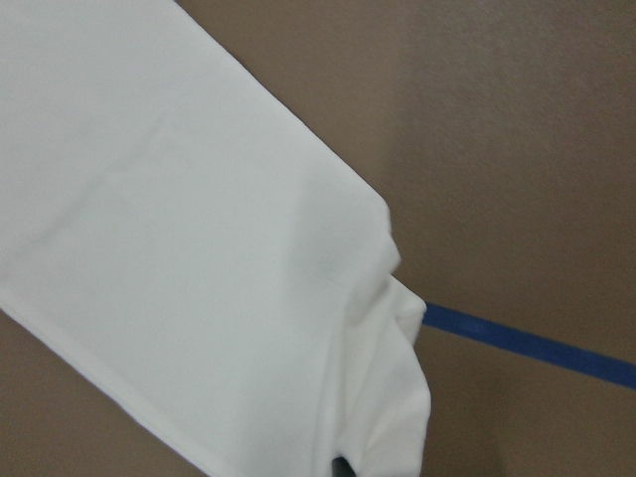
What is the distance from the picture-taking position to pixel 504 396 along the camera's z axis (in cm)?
20.2

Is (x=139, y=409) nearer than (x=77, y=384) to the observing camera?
Yes

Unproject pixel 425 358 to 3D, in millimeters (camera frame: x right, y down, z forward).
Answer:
(48, 55, 209)

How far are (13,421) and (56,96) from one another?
0.179 metres

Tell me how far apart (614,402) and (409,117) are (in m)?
0.152

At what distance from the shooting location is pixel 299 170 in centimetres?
22.3

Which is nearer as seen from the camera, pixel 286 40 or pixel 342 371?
pixel 342 371

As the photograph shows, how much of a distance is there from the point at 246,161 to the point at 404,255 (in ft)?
0.285

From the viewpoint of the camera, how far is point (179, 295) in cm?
22.2

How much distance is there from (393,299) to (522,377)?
0.066 meters

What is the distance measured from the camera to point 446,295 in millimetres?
208

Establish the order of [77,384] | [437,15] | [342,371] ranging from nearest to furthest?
1. [342,371]
2. [437,15]
3. [77,384]

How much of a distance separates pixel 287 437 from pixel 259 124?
0.486 ft

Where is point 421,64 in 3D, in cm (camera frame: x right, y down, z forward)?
(4.8, -8.1, 21.6)

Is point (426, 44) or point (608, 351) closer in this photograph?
point (608, 351)

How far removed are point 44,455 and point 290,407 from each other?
14.6 centimetres

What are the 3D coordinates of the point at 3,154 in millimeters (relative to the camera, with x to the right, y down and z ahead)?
(-174, -46, 253)

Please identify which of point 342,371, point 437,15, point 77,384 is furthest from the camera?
point 77,384

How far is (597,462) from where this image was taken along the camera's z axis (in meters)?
0.194

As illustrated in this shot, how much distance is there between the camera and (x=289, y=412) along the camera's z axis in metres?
0.207

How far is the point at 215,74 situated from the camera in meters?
0.234

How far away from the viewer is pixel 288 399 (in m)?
0.207

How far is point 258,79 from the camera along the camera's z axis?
0.230 meters
